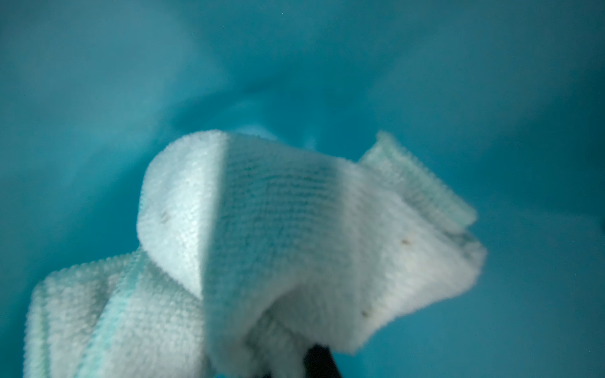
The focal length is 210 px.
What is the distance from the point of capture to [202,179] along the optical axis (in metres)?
0.070

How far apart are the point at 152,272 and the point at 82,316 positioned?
28 mm

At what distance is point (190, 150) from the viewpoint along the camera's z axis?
7.3cm

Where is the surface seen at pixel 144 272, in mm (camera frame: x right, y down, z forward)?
(-52, 28, 74)

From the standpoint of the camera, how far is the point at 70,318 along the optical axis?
7.3cm

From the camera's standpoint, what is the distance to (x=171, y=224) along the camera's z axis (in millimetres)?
68

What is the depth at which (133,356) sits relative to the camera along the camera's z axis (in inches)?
2.59

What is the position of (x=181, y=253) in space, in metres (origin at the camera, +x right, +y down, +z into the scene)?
(-0.035, 0.020, 0.067)

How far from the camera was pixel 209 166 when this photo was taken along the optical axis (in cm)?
7.1

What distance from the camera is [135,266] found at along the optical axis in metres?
0.075

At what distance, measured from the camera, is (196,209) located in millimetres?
68

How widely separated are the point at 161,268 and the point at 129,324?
1.7 centimetres
